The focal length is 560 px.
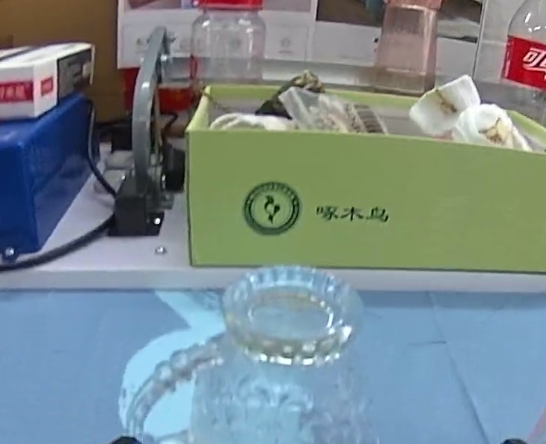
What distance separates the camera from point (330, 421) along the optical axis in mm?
190

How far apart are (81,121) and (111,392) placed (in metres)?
0.282

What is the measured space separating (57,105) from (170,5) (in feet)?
0.604

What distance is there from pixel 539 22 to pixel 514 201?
232 millimetres

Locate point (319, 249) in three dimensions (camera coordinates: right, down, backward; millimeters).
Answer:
(29, 17, -349)

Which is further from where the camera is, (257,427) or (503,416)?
(503,416)

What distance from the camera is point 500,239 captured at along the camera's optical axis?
35.3cm

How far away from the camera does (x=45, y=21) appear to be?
54.5 centimetres

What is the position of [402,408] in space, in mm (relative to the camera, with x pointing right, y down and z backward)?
(63, 91, -258)

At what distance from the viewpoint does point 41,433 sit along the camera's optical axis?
0.762 ft

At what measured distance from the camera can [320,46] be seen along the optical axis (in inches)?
22.87

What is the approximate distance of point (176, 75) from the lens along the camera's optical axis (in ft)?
1.540

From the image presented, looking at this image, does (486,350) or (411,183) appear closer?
(486,350)

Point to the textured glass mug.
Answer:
(266, 403)

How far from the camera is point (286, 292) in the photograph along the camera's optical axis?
0.204 m

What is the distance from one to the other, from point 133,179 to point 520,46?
363 mm

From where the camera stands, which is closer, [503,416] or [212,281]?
[503,416]

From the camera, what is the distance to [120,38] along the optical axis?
1.790 ft
